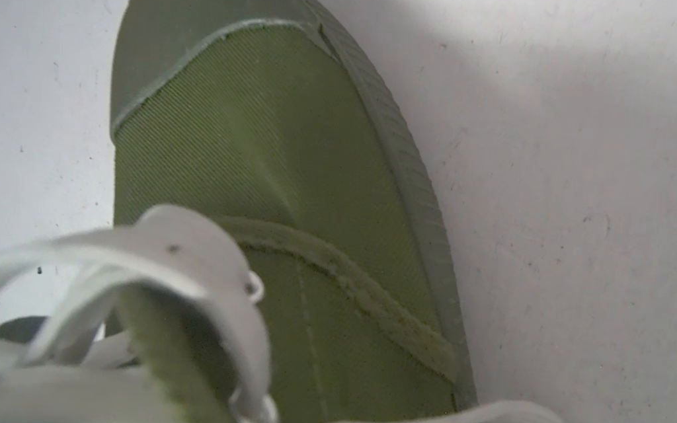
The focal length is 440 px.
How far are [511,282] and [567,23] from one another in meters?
0.07

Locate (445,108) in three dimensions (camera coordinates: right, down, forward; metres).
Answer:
(0.032, -0.028, 0.130)

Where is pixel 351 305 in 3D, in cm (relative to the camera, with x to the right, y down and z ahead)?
(0.4, 1.9, 9.6)

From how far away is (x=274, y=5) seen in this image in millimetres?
130

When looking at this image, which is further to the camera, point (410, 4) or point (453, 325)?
point (410, 4)

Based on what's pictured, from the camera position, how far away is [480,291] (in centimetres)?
12.3

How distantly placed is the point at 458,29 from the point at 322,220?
69 millimetres

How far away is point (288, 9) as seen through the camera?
0.13 metres

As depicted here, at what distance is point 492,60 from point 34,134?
229 mm

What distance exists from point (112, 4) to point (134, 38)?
7.8 centimetres

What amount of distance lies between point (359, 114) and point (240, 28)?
0.04 meters

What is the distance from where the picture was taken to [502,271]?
0.395ft

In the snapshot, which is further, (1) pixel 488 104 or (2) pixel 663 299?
(1) pixel 488 104

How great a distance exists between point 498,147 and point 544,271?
3.4cm

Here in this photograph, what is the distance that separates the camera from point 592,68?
110mm

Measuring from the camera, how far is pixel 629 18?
0.11m

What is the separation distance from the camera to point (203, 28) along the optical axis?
0.430 feet

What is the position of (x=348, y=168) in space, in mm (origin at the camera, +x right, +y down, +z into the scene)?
(3, -10, 114)

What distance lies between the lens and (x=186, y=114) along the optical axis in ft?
0.41

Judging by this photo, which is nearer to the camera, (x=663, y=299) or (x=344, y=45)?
(x=663, y=299)

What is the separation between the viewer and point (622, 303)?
10.4 cm
